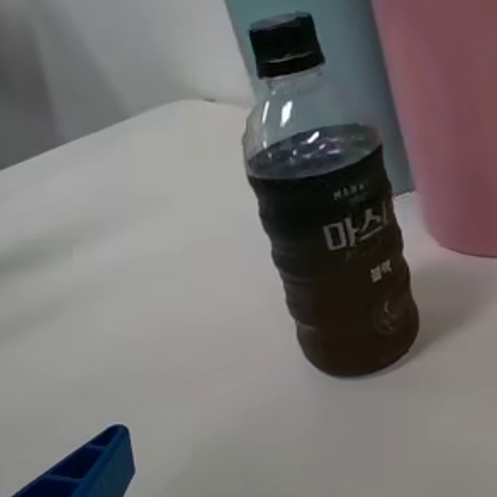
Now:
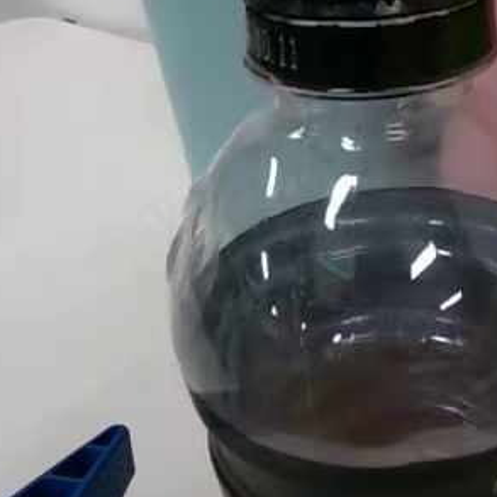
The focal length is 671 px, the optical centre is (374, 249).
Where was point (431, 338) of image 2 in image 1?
[311, 148]
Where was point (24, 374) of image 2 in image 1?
[188, 273]
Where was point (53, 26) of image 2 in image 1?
[197, 104]
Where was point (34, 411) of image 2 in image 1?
[194, 286]
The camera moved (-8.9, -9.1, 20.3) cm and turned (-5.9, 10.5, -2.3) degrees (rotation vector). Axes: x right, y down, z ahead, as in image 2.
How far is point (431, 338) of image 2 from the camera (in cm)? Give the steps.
Same point in image 1: (311, 148)
Lens distortion: small
With the camera's turn undone = (311, 148) rotated by (5.9, -10.5, 2.3) degrees = (186, 66)
Parallax in y = 66 - 338 = -272 px
Pixels from centre = 66 - 249 = -183 px
Depth = (focal length × move down - pixels from centre × move ahead) / parallax = (671 × (-9.1) - (-183) × 20.3) / (-272) = (-6106.1 - (-3714.9)) / (-272) = -2391.2 / (-272) = 8.8 cm
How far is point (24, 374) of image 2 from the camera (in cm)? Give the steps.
Same point in image 1: (188, 273)
Lens distortion: small
With the camera's turn undone = (188, 273) rotated by (5.9, -10.5, 2.3) degrees = (47, 192)
Parallax in y = 192 - 374 = -182 px
Pixels from centre = 192 - 249 = -57 px
Depth = (focal length × move down - pixels from centre × move ahead) / parallax = (671 × (-9.1) - (-57) × 20.3) / (-182) = (-6106.1 - (-1157.1)) / (-182) = -4949 / (-182) = 27.2 cm
